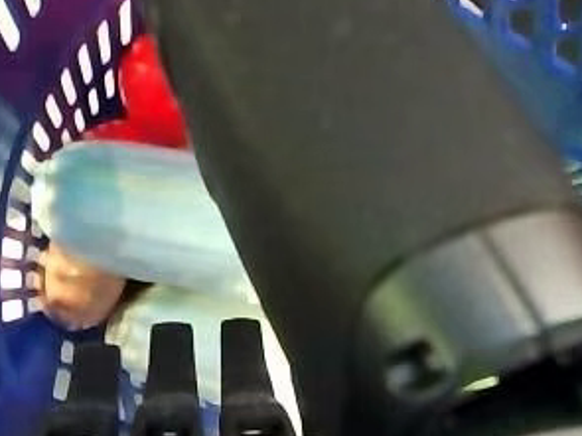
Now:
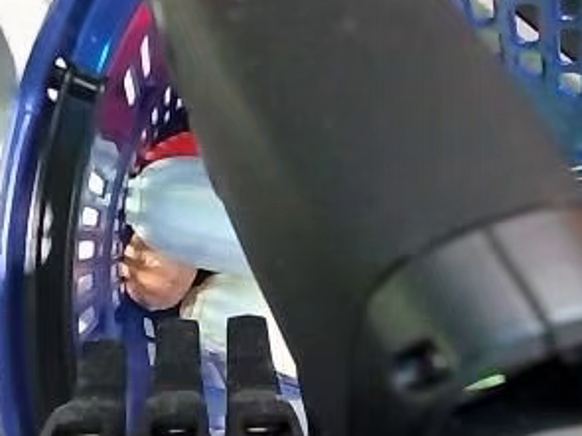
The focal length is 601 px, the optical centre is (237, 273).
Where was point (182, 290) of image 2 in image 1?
[106, 306]
